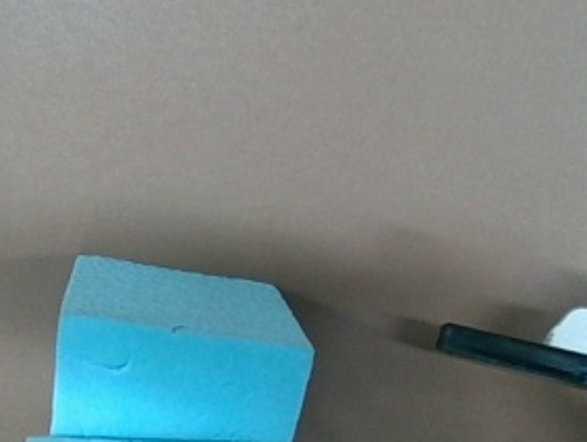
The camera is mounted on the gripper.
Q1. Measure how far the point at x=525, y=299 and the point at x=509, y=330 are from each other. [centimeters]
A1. 1.1 cm

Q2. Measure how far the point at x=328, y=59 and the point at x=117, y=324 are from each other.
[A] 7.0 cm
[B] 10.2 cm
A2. B

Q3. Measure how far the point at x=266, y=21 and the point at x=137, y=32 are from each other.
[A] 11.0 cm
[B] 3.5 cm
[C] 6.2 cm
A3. B

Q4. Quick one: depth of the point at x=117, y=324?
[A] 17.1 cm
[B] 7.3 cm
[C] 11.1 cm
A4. A

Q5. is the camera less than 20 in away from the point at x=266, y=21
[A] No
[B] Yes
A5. B

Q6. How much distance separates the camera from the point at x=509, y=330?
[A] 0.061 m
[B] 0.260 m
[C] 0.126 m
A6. B

